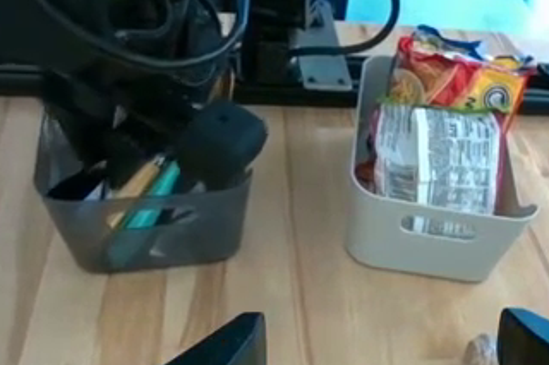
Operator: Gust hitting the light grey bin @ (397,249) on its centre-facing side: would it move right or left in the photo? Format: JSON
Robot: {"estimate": "right"}
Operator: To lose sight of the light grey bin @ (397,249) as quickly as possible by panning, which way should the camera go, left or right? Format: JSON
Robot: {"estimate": "left"}
